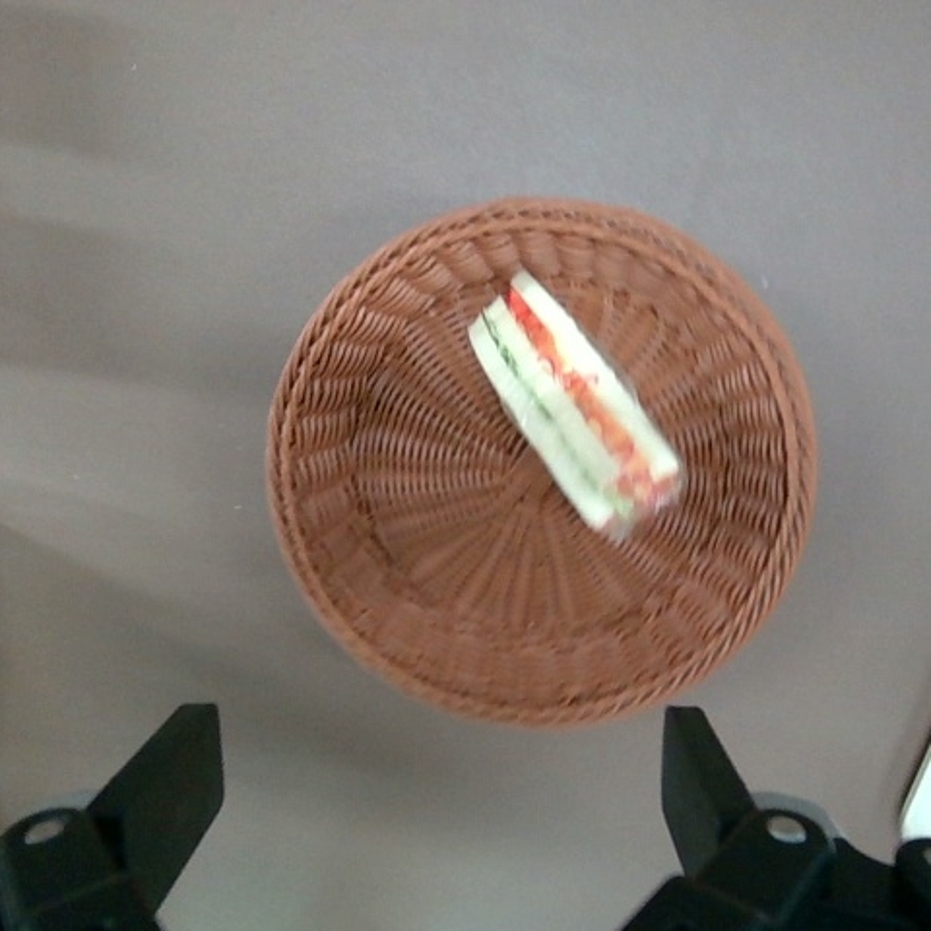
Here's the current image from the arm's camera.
Only counting the approach direction, the sandwich is forward of the fingertip plane by nineteen centimetres.
The horizontal offset in the image from the tool tip to the sandwich is five centimetres to the right.
On the wrist cam picture, the sandwich is away from where the fingers aim, vertically, by five centimetres up.
